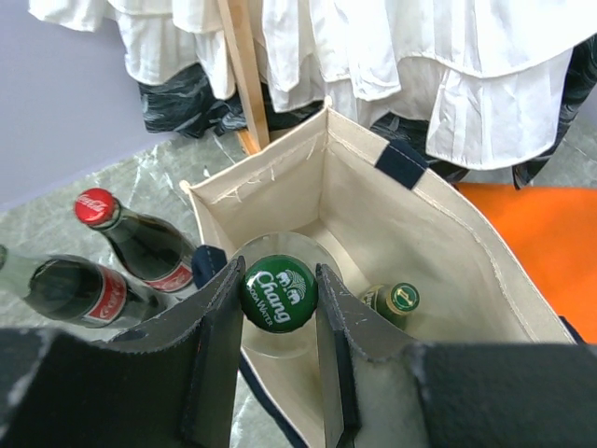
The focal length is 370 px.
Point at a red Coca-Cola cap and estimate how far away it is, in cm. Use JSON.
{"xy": [96, 204], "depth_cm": 25.1}
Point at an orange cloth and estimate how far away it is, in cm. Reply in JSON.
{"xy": [548, 224], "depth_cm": 50.3}
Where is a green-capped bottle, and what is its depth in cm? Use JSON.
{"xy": [395, 302], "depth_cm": 32.0}
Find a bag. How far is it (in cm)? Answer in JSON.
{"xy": [330, 182], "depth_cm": 40.8}
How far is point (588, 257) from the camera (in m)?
0.487
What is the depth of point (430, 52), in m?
0.305
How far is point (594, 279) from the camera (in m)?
0.474
